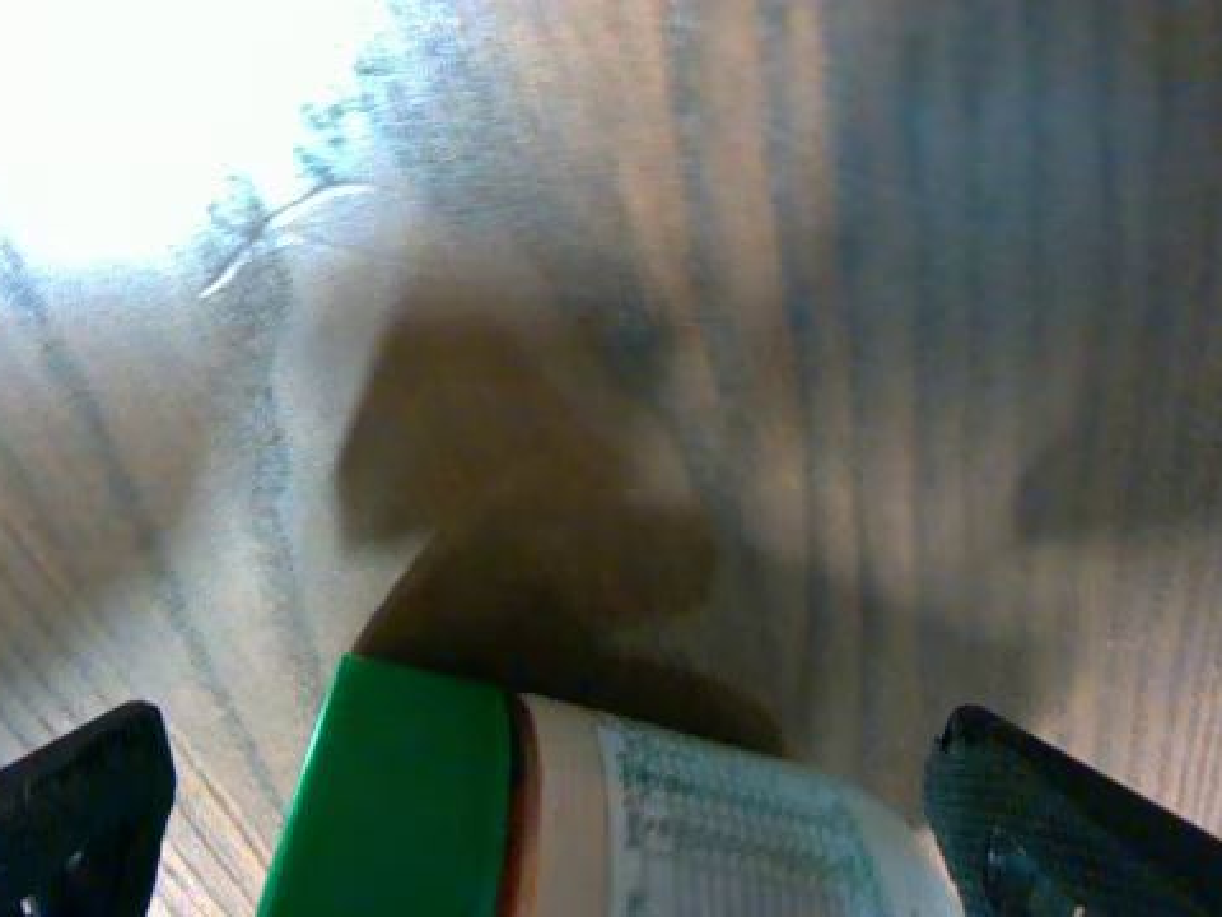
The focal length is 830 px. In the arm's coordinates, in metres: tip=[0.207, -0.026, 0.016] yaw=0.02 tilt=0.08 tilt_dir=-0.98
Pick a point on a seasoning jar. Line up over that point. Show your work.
Seasoning jar: pixel (495, 803)
Spot straight below the gripper: (535, 752)
Offset right in the image ≈ -0.004 m
Offset up in the image ≈ -0.006 m
Image right, in the arm's axes = (cos(yaw), sin(yaw)) = (cos(0.02), sin(0.02)) = (1.000, 0.020)
Image up, in the arm's axes = (-sin(yaw), cos(yaw)) = (-0.020, 1.000)
Move = offset right × image right + offset up × image up = -0.004 × (1.000, 0.020) + (-0.006) × (-0.020, 1.000) = (-0.004, -0.006) m
Target = tip + move = (0.207, -0.026) + (-0.004, -0.006) = (0.203, -0.032) m
Length of the move = √((-0.004)² + (-0.006)²) = 0.007 m
Lined up before moving (within 0.02 m)? 0.007 < 0.02, so yes
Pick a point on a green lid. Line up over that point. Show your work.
Green lid: pixel (398, 816)
Spot straight below the gripper: (535, 752)
Offset right in the image ≈ -0.015 m
Offset up in the image ≈ -0.004 m
Image right, in the arm's axes = (cos(yaw), sin(yaw)) = (cos(0.02), sin(0.02)) = (1.000, 0.020)
Image up, in the arm's axes = (-sin(yaw), cos(yaw)) = (-0.020, 1.000)
Move = offset right × image right + offset up × image up = -0.015 × (1.000, 0.020) + (-0.004) × (-0.020, 1.000) = (-0.015, -0.004) m
Target = tip + move = (0.207, -0.026) + (-0.015, -0.004) = (0.192, -0.030) m
Length of the move = √((-0.015)² + (-0.004)²) = 0.016 m
Lined up before moving (within 0.02 m)? 0.016 < 0.02, so yes
